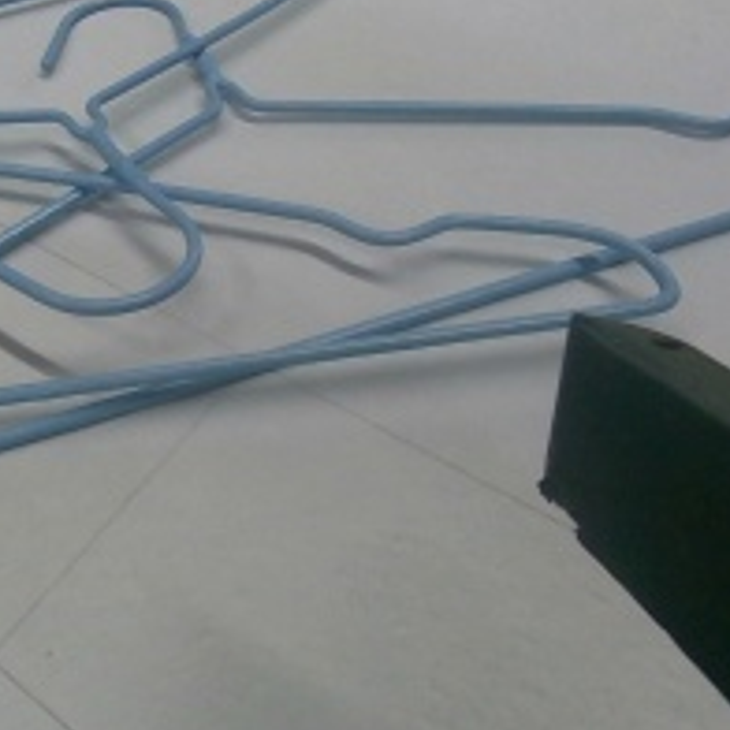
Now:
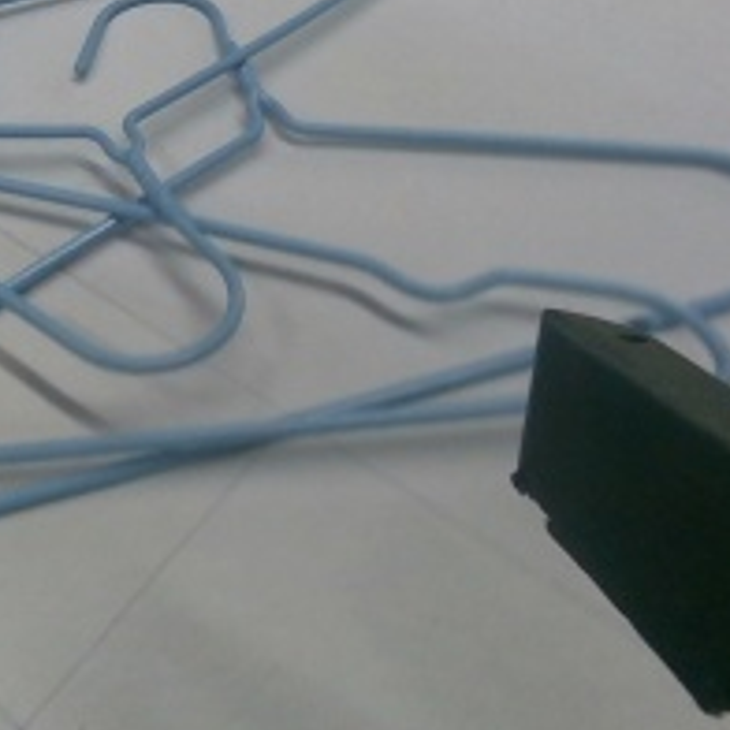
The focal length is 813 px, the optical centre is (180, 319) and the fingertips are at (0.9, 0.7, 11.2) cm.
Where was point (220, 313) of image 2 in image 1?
[178, 264]
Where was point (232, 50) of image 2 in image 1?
[190, 40]
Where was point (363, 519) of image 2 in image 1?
[326, 448]
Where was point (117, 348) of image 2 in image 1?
[81, 298]
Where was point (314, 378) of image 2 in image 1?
[274, 324]
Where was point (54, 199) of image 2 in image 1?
[21, 176]
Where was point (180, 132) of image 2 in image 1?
[143, 115]
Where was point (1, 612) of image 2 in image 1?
out of view
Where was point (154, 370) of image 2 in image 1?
[115, 313]
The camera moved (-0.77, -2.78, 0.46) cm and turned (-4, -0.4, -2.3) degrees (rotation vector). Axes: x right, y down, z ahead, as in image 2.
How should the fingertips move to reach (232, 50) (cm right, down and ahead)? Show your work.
Same point in image 1: (190, 40)
Lens distortion: small
Corrected for the turn = (190, 40) rotated by (4, 0.4, 2.3) degrees = (209, -24)
Shift in y = -24 − 50 = -74 px
Pixels from centre = -24 − 319 = -343 px
Depth = (focal length × move down − pixels from centre × move ahead) ÷ shift = (813 × (-2.78) − (-343) × 0.46) ÷ (-74) = (-2260.14 − (-157.78)) ÷ (-74) = -2102.36 ÷ (-74) = 28.4 cm
Right of the camera = (x − centre x) × depth ÷ focal length = (232 − 180) × 28.4 ÷ 813 = 1.8 cm
Down from the camera = (y − centre y) × depth ÷ focal length = (50 − 319) × 28.4 ÷ 813 = -9.4 cm
From the fingertips = (right, down, depth) − fingertips = (1.8, -9.4, 28.4) − (0.9, 0.7, 11.2) = (0.9, -10.1, 17.2) cm
Is that point where the fingertips would close? no
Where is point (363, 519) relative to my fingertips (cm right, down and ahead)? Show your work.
Same point in image 1: (326, 448)
Lens distortion: small
Corrected for the turn = (326, 448) rotated by (4, 0.4, 2.3) degrees = (326, 396)
Shift in y = 396 − 519 = -123 px
Pixels from centre = 396 − 319 = 77 px
Depth = (focal length × move down − pixels from centre × move ahead) ÷ shift = (813 × (-2.78) − 77 × 0.46) ÷ (-123) = (-2260.14 − 35.42) ÷ (-123) = -2295.56 ÷ (-123) = 18.7 cm
Right of the camera = (x − centre x) × depth ÷ focal length = (363 − 180) × 18.7 ÷ 813 = 4.2 cm
Down from the camera = (y − centre y) × depth ÷ focal length = (519 − 319) × 18.7 ÷ 813 = 4.6 cm
From the fingertips = (right, down, depth) − fingertips = (4.2, 4.6, 18.7) − (0.9, 0.7, 11.2) = (3.3, 3.9, 7.5) cm
Is that point where the fingertips would close? no
